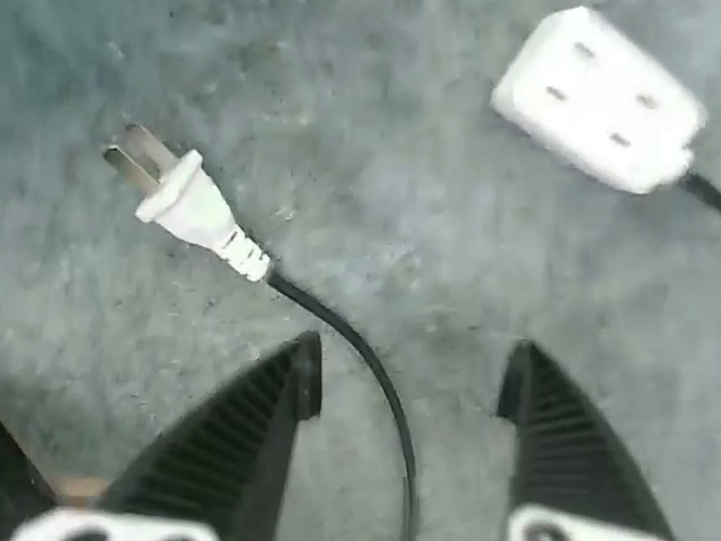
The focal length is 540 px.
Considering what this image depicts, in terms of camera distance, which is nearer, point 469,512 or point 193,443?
point 193,443

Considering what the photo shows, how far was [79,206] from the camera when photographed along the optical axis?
0.519ft

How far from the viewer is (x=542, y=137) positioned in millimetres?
152

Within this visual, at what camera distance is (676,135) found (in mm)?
146

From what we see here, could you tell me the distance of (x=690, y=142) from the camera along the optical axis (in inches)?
6.41

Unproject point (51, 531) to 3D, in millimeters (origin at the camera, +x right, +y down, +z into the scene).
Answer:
(-40, 34, 71)

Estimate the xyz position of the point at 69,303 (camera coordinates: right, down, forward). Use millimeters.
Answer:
(-88, 10, 167)

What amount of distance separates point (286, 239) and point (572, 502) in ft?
0.357

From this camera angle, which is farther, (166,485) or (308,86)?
(308,86)

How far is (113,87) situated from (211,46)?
29 mm

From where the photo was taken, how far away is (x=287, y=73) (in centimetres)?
15.1

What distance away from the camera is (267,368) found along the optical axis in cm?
11.7

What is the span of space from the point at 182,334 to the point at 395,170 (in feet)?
0.273

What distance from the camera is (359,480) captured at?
0.628 ft

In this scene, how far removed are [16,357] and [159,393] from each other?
0.144 ft

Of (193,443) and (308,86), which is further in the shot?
(308,86)

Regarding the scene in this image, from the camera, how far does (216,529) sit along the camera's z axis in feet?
0.255

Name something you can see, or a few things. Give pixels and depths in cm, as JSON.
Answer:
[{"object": "loose plug", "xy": [188, 204], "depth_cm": 14.9}, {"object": "white socket", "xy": [599, 100], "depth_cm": 14.0}]
